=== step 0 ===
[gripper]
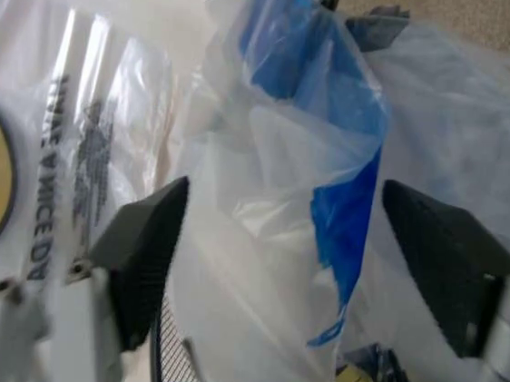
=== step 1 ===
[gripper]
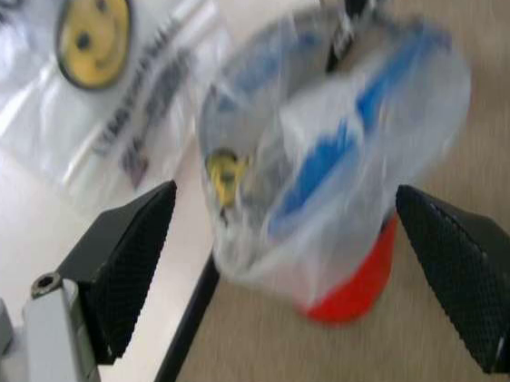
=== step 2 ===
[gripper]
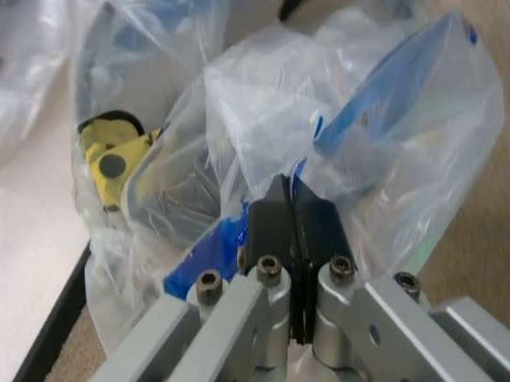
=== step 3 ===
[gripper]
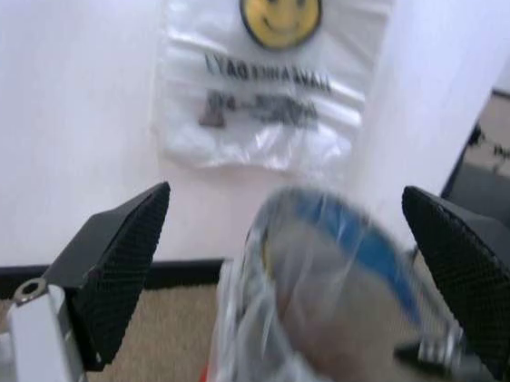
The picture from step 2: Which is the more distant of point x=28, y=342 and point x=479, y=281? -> Point x=28, y=342.
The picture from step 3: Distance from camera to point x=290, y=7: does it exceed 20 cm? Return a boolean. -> True
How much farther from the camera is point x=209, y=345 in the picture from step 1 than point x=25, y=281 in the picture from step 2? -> 18.9 cm.
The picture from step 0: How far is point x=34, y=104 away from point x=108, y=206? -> 11.0 cm.
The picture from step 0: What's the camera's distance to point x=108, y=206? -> 36.0 cm.
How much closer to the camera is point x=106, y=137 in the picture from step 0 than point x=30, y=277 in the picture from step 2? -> 6.6 cm.
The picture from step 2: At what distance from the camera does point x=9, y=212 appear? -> 37.7 cm.
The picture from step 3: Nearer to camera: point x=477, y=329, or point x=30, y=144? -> Point x=477, y=329.
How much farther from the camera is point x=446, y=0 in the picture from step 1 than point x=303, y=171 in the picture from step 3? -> 16.0 cm.
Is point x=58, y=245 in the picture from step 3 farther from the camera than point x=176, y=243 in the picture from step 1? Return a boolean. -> False
